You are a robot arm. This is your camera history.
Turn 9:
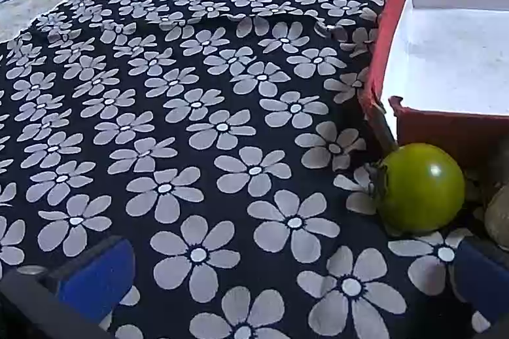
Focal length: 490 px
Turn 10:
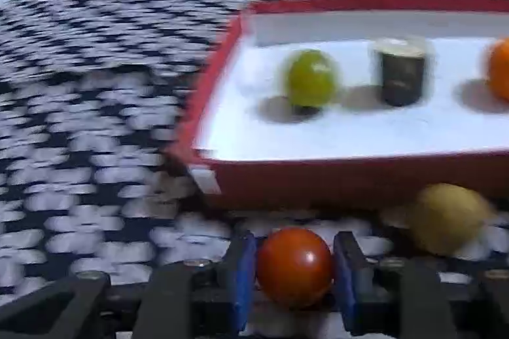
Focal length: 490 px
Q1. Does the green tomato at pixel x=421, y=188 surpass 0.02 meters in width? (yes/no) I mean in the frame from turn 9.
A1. yes

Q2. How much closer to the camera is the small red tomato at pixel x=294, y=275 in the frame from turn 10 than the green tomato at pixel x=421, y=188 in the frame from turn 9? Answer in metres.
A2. 0.032

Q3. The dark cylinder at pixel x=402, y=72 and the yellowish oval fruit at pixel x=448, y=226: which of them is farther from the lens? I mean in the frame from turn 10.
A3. dark cylinder

